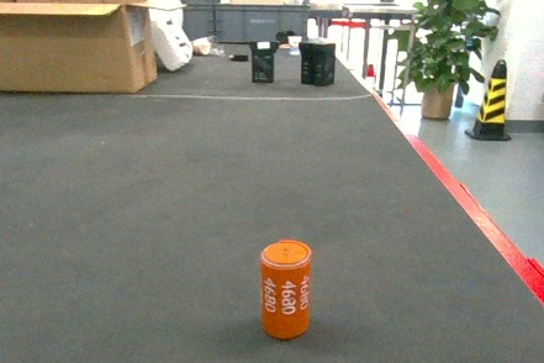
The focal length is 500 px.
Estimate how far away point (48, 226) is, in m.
0.68
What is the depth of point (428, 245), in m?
0.64
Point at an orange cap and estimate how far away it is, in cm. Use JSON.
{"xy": [286, 289], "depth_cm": 43.0}
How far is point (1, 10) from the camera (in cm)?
138.5
